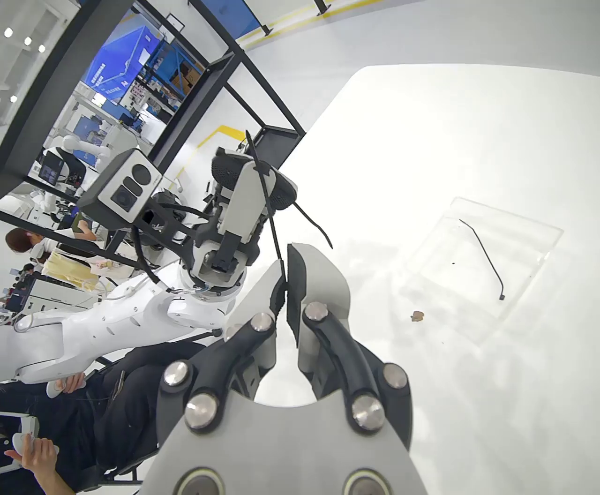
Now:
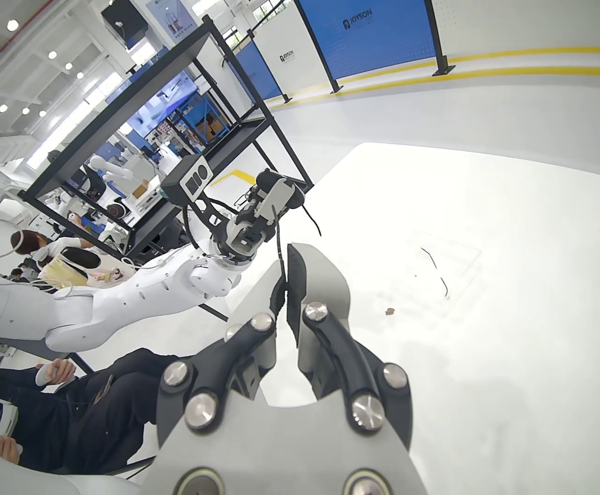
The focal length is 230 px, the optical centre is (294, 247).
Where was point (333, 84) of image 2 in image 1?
[319, 5]
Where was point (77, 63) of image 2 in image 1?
[36, 36]
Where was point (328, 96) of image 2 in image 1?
[315, 20]
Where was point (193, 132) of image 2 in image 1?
[169, 88]
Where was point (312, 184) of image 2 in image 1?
[304, 133]
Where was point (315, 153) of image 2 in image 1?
[307, 94]
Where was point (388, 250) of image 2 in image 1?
[409, 224]
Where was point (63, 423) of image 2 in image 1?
[88, 419]
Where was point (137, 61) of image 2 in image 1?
hidden
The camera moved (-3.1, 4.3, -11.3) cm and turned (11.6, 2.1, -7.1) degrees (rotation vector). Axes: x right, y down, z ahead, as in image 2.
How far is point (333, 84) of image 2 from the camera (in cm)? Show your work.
Match in image 1: (319, 5)
Lens distortion: too large to triangulate
Depth by eye ≈ 300.7 cm
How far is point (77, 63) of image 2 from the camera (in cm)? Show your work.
Match in image 1: (36, 36)
Lens distortion: too large to triangulate
Depth by eye ≈ 358.4 cm
